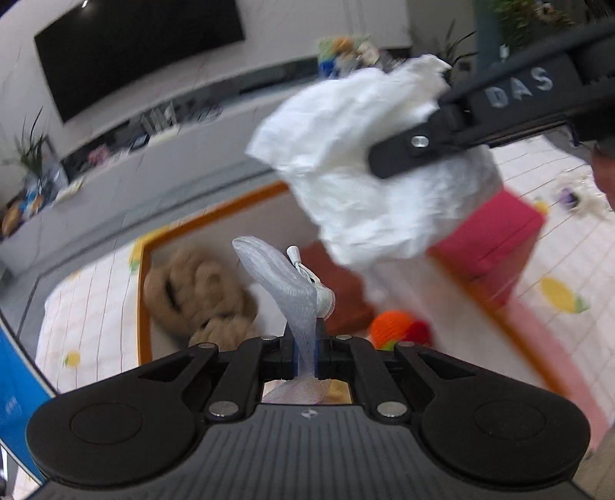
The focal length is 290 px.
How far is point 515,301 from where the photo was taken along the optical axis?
250 mm

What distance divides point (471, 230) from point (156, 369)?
19.8 centimetres

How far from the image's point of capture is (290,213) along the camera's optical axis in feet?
0.98

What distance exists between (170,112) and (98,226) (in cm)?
82.1

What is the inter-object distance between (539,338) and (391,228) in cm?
22.4

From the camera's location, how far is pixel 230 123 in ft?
4.53

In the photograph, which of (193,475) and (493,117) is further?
(493,117)

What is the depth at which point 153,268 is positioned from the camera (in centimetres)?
23.5

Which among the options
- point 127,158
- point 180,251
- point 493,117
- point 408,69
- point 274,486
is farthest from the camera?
point 127,158

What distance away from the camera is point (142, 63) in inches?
43.06

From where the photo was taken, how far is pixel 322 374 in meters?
0.10

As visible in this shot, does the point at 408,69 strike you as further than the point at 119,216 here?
No

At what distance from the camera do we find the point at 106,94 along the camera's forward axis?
111.7 centimetres

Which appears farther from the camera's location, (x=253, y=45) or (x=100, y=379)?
(x=253, y=45)

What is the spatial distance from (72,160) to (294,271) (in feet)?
6.79

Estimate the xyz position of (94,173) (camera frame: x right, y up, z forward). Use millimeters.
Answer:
(-1265, 495, 1306)

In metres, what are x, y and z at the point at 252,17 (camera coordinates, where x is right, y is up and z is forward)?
(-0.315, 1.366, 1.197)

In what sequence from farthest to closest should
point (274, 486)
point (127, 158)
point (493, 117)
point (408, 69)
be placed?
point (127, 158)
point (408, 69)
point (493, 117)
point (274, 486)

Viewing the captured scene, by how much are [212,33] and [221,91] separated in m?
0.40

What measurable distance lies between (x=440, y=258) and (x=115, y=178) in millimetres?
1701

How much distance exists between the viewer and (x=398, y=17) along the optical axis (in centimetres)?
139.6

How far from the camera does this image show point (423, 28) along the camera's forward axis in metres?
1.47

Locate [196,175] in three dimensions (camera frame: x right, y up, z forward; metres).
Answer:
(-0.626, 0.463, 1.496)
